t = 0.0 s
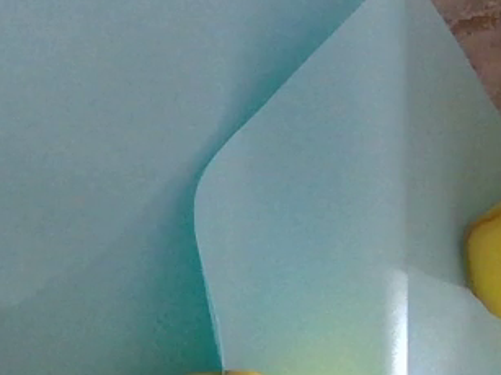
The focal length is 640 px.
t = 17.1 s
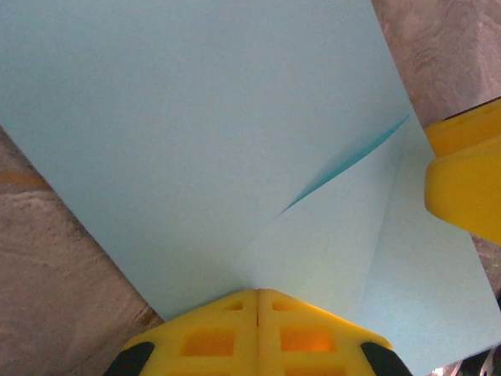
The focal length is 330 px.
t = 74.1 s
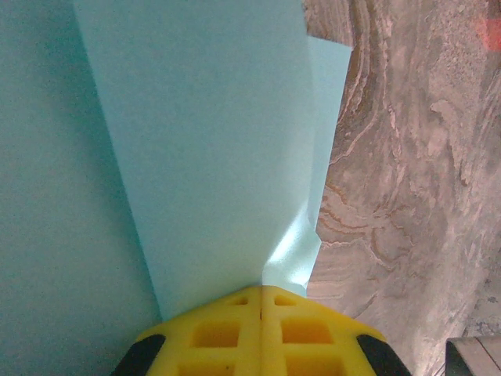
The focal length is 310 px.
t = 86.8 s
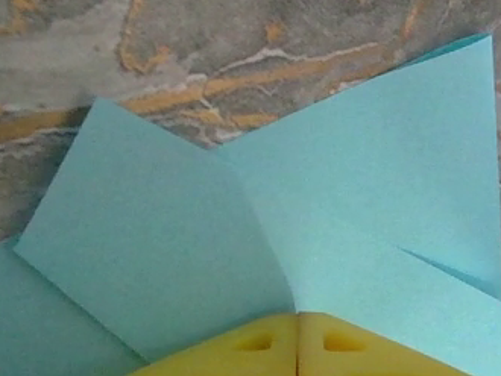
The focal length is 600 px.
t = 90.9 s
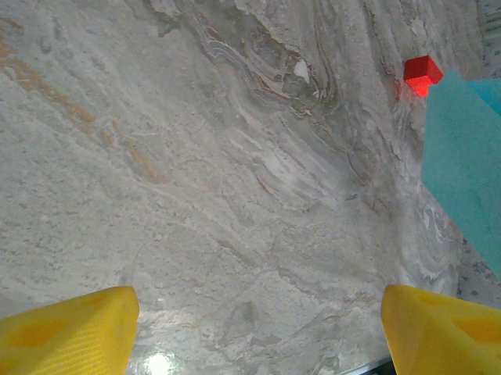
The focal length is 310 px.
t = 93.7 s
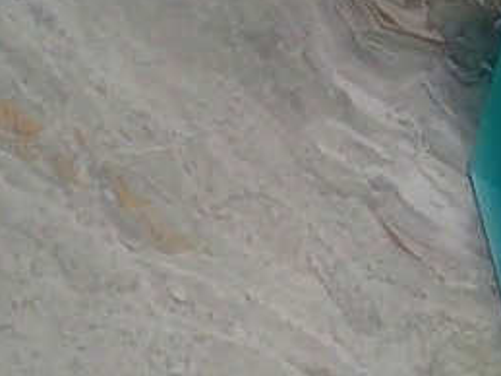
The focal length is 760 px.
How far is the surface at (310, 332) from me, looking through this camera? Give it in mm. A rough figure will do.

about 250 millimeters

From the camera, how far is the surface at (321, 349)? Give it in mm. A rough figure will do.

about 253 millimeters

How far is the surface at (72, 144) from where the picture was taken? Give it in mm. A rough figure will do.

about 211 millimeters

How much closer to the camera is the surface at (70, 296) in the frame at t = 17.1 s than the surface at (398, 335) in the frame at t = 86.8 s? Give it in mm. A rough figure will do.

42 millimeters

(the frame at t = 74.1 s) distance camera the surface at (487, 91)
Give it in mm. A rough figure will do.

about 183 millimeters

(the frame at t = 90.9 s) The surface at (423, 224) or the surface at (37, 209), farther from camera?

the surface at (423, 224)

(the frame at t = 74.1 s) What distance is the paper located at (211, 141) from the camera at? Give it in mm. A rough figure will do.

about 64 millimeters

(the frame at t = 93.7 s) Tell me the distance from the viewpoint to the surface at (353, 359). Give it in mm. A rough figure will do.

about 260 millimeters

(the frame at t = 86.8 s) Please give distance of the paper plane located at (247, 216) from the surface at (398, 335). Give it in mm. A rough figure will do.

about 44 millimeters

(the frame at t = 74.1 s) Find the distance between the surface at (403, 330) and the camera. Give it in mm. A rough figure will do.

about 232 millimeters

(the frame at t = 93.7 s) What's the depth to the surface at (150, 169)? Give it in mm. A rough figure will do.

about 223 millimeters

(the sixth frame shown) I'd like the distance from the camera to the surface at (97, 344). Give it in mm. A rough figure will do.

about 213 millimeters

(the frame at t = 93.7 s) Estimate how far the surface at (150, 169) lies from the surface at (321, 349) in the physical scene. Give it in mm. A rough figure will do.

about 84 millimeters

